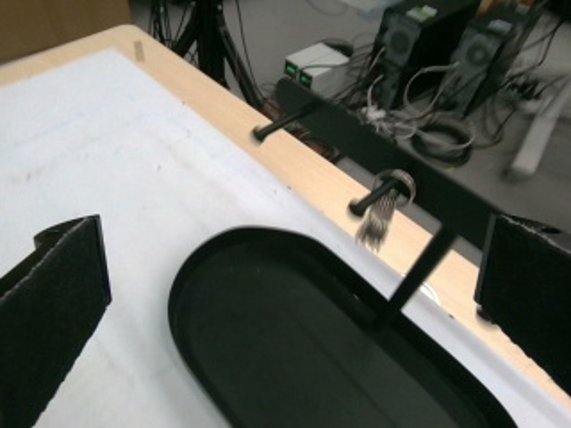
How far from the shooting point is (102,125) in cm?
47.0

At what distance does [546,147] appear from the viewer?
1.584 m

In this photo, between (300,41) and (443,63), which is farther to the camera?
(300,41)

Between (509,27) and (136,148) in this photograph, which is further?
(509,27)

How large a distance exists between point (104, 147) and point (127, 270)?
0.179 m

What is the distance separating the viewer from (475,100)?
5.294ft

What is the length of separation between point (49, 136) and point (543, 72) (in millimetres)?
2165

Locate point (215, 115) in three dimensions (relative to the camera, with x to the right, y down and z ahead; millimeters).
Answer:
(-99, -138, 531)

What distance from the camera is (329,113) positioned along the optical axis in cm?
21.4

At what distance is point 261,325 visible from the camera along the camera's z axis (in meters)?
0.330

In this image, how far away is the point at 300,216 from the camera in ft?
1.338

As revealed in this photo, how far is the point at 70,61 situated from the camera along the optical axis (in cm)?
57.6

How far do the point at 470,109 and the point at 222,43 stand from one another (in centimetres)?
102.5

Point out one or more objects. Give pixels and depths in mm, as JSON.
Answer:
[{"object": "black rack", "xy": [420, 195], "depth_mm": 197}]

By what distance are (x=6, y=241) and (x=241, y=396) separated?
0.272 metres

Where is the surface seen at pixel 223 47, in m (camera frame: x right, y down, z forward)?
(-0.232, -0.623, 1.427)

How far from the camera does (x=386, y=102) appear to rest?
1645 mm

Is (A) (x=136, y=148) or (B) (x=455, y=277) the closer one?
(B) (x=455, y=277)
